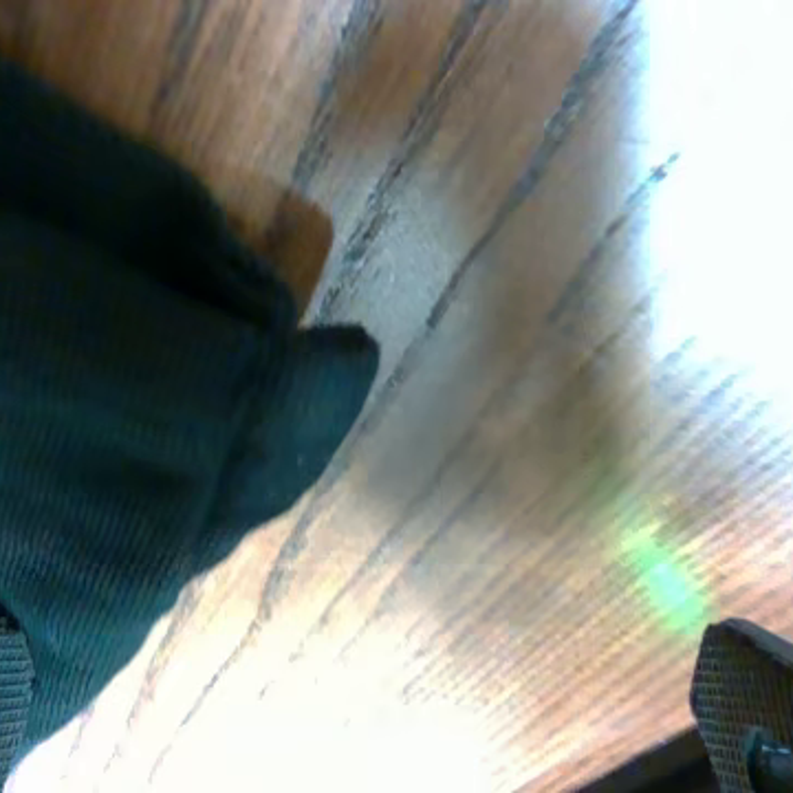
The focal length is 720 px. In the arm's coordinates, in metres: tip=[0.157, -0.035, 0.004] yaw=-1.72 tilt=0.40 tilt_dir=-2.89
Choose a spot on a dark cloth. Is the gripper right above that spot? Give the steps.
Dark cloth: pixel (3, 395)
Where the gripper would land: (344, 556)
Gap right in the picture ≈ -0.032 m
Gap up in the picture ≈ 0.045 m
Picture right, in the arm's axes = (cos(yaw), sin(yaw)) = (cos(-1.72), sin(-1.72)) = (-0.149, -0.989)
Picture up, in the arm's axes = (-sin(yaw), cos(yaw)) = (0.989, -0.149)
Move = gap right · picture right + gap up · picture up = -0.032 · (-0.149, -0.989) + 0.045 · (0.989, -0.149) = (0.049, 0.025) m
Goal = tip + move = (0.157, -0.035) + (0.049, 0.025) = (0.206, -0.010) m
Length of the move = √(0.049² + 0.025²) = 0.055 m
Lined up (within 0.02 m)? 0.055 ≥ 0.02, so no
